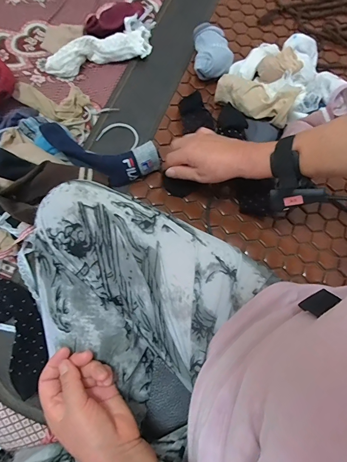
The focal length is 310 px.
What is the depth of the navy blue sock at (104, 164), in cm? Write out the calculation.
Edges: (42, 136), (160, 158)
True size ≈ 19.5 cm
Apparent size = √((160 − 42)² + (158 − 136)²) = 120 px
Depth = focal length × true size ÷ apparent size = 310 × 19.5 ÷ 120 = 50.4 cm
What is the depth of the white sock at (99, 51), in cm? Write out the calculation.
Edges: (44, 68), (150, 32)
True size ≈ 22.4 cm
Apparent size = √((150 − 44)² + (68 − 32)²) = 112 px
Depth = focal length × true size ÷ apparent size = 310 × 22.4 ÷ 112 = 62.0 cm
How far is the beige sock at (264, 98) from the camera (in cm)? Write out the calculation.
Edges: (217, 82), (292, 108)
True size ≈ 13.7 cm
Apparent size = √((292 − 217)² + (108 − 82)²) = 79 px
Depth = focal length × true size ÷ apparent size = 310 × 13.7 ÷ 79 = 53.8 cm
